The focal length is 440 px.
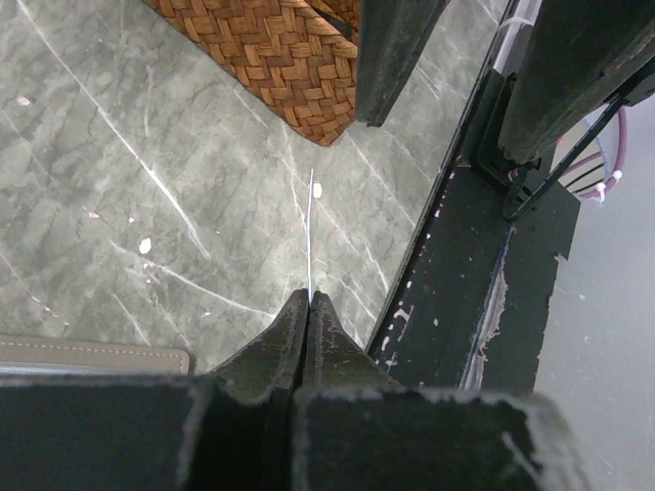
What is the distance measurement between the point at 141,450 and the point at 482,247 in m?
0.317

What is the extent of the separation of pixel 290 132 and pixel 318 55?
0.203 ft

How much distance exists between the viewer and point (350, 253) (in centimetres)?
27.5

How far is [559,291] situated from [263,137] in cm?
24.9

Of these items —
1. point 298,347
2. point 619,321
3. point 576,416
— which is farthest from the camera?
point 619,321

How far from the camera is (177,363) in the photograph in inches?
8.37

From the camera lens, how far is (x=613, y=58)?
95 mm

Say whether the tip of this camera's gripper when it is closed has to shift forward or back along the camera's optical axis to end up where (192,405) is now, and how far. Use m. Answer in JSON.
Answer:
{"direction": "back", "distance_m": 0.116}

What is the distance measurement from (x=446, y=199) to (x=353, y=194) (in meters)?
0.076

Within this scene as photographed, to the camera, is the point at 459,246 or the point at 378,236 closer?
the point at 378,236

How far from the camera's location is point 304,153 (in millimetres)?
283

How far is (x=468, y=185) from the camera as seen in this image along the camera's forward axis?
1.098 feet

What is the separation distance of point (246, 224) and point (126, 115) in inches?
3.47

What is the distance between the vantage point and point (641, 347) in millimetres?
360

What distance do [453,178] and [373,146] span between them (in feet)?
0.227

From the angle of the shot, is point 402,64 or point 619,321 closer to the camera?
point 402,64

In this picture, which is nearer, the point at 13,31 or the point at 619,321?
the point at 13,31

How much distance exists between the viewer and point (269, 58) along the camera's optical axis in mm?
249

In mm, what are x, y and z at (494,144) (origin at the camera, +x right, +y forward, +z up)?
(133, 350, 80)

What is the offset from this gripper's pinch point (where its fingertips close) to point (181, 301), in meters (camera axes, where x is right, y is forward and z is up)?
(-0.069, 0.076, -0.010)

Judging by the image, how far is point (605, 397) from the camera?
12.79 inches

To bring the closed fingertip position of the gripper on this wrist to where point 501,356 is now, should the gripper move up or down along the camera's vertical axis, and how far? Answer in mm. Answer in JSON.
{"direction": "down", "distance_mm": 56}

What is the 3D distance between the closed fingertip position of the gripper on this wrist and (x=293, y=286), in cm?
10.4

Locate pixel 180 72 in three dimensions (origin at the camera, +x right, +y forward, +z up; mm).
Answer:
(-88, 264, 104)

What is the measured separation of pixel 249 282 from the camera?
0.796 feet

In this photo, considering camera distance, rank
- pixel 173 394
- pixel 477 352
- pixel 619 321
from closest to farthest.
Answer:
pixel 173 394 < pixel 477 352 < pixel 619 321

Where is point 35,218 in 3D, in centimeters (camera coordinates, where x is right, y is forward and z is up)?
(-13.8, 20.9, 1.3)
